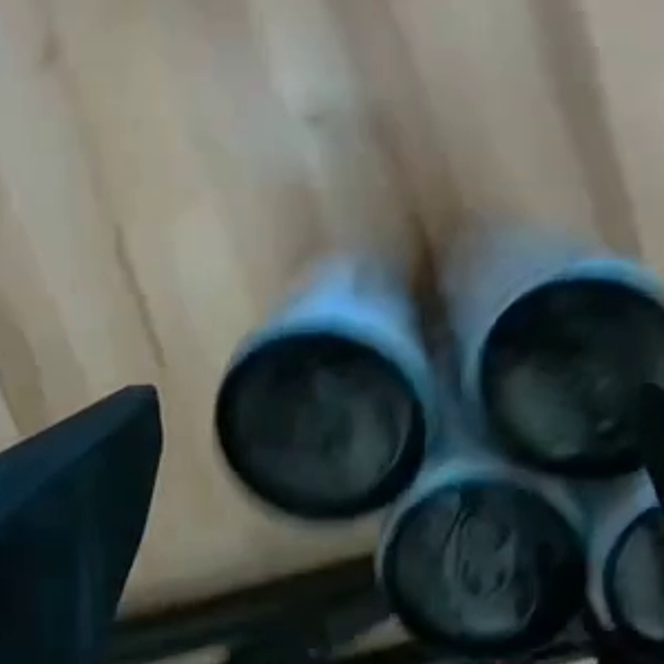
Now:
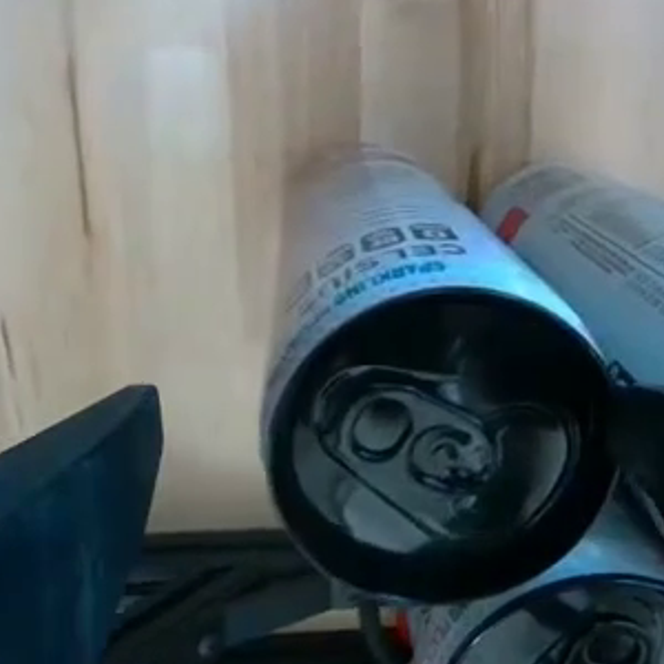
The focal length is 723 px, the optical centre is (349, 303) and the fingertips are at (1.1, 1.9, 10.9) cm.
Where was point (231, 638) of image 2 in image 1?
[332, 643]
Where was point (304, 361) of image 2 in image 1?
[219, 395]
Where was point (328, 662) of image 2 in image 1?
[410, 663]
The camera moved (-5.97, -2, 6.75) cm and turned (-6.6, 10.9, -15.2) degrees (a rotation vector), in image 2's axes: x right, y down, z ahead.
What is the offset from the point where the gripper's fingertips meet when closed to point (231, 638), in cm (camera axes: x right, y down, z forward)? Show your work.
Match in image 1: (332, 643)
Lens distortion: small
Without the rotation = (332, 643) rotated by (6.6, -10.9, 15.2) degrees = (120, 522)
Shift in y = 522 - 638 = -116 px
Pixels from centre = 522 - 303 = 219 px
Depth = (focal length × move down - pixels from centre × move ahead) / shift = (723 × (-2) - 219 × 6.75) / (-116) = (-1446 - 1478.25) / (-116) = -2924.25 / (-116) = 25.2 cm
Right of the camera = (x - centre x) × depth / focal length = (231 - 349) × 25.2 / 723 = -4.1 cm
Down from the camera = (y - centre y) × depth / focal length = (638 - 303) × 25.2 / 723 = 11.7 cm
From the fingertips = (right, down, depth) - fingertips = (-4.1, 11.7, 25.2) - (1.1, 1.9, 10.9) = (-5.2, 9.8, 14.3) cm
Between the fingers? no
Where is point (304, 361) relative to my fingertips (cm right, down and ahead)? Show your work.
Match in image 1: (219, 395)
Lens distortion: small
Without the rotation = (219, 395) rotated by (6.6, -10.9, 15.2) degrees = (63, 257)
Shift in x = 63 - 304 = -241 px
Pixels from centre = 63 - 349 = -286 px
Depth = (focal length × move right - pixels from centre × move ahead) / shift = (723 × (-5.97) - (-286) × 6.75) / (-241) = (-4316.31 - (-1930.5)) / (-241) = -2385.81 / (-241) = 9.9 cm
Right of the camera = (x - centre x) × depth / focal length = (304 - 349) × 9.9 / 723 = -0.6 cm
Down from the camera = (y - centre y) × depth / focal length = (361 - 303) × 9.9 / 723 = 0.8 cm
From the fingertips = (right, down, depth) - fingertips = (-0.6, 0.8, 9.9) - (1.1, 1.9, 10.9) = (-1.7, -1.1, -1.0) cm
Between the fingers? maybe
